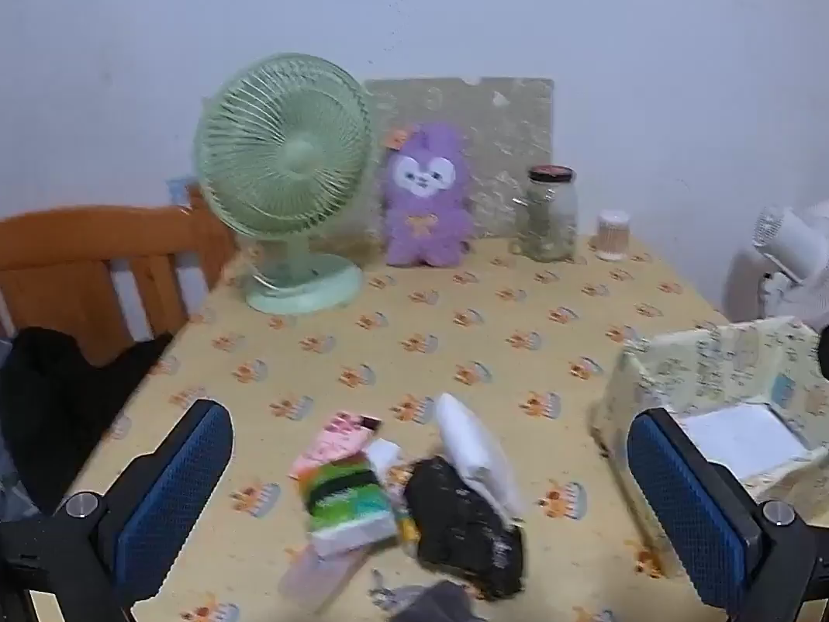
**Question:** I'd like to know the width of the purple plush rabbit. Give it in cm. Reply in plain English.
**Answer:** Measured across, the purple plush rabbit comes to 12.4 centimetres.

**Question:** How long is the purple plush rabbit, measured along its longest visible side? Give it in cm. Reply in plain English.
**Answer:** The actual length of the purple plush rabbit is close to 22.9 centimetres.

**Question:** What's the range from the camera to the white cloth @ (475,451)? Give it in cm. Reply in plain English.
**Answer:** As far as I can tell, the white cloth @ (475,451) is 26.6 centimetres from the camera.

